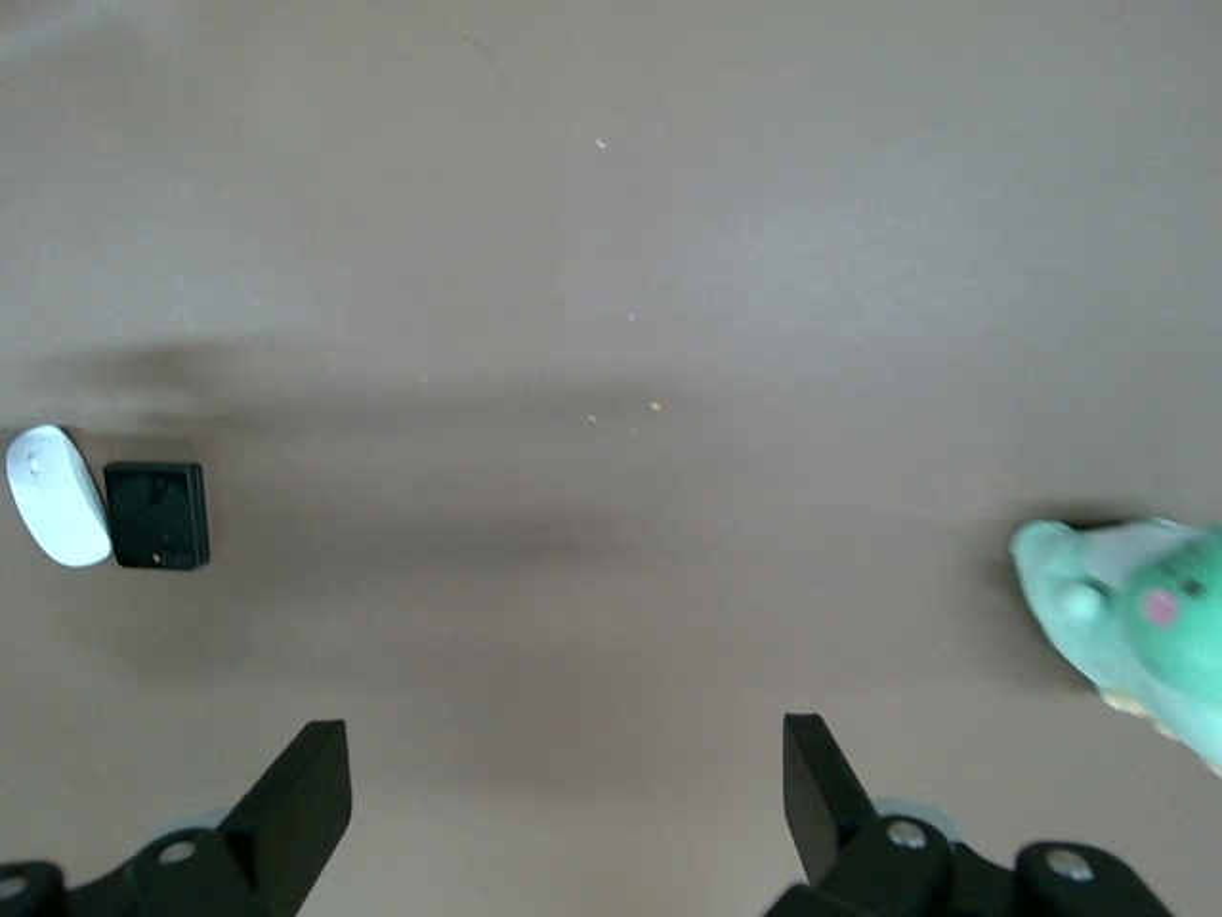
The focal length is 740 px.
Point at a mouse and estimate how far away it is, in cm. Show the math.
Position in the image: (58, 497)
Opposite edges: (27, 432), (87, 565)
Span in pixels = √((87 − 27)² + (565 − 432)²) = 146 px
True span ≈ 11.1 cm
Distance = focal length × true span ÷ span in pixels = 740 × 11.1 ÷ 146 = 56.3 cm
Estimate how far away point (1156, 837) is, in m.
0.524
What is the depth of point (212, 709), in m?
0.605
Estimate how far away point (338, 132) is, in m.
0.506
